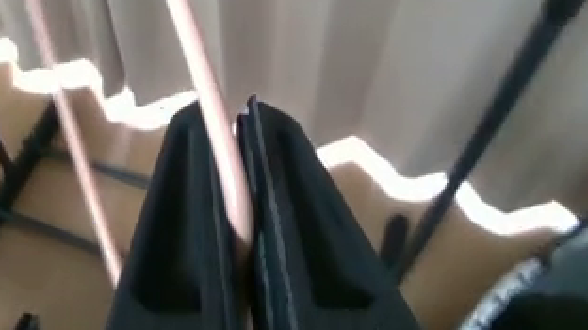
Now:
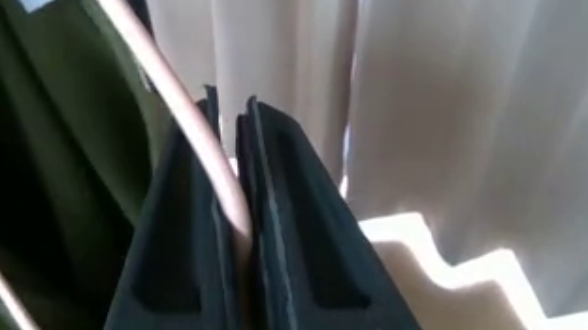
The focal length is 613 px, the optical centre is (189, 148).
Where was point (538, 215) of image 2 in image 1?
[268, 61]
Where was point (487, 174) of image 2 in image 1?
[222, 30]
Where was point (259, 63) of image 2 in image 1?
out of view
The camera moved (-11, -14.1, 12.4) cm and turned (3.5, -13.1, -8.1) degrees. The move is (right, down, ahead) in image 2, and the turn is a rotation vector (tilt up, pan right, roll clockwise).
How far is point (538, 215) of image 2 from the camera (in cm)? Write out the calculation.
In image 1: (268, 61)
Lens distortion: small
Corrected for the turn = (268, 61) rotated by (-3.5, 13.1, 8.1) degrees = (426, 118)
Disparity in x = 426 - 538 = -112 px
Pixels from centre = 426 - 189 = 237 px
Depth = (focal length · move right - pixels from centre · move ahead) / disparity = (613 · (-11) - 237 · 12.4) / (-112) = (-6743 - 2938.8) / (-112) = -9681.8 / (-112) = 86.4 cm
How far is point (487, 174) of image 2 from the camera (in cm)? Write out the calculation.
In image 1: (222, 30)
Lens distortion: small
Corrected for the turn = (222, 30) rotated by (-3.5, 13.1, 8.1) degrees = (380, 80)
Disparity in x = 380 - 487 = -107 px
Pixels from centre = 380 - 189 = 191 px
Depth = (focal length · move right - pixels from centre · move ahead) / disparity = (613 · (-11) - 191 · 12.4) / (-107) = (-6743 - 2368.4) / (-107) = -9111.4 / (-107) = 85.2 cm
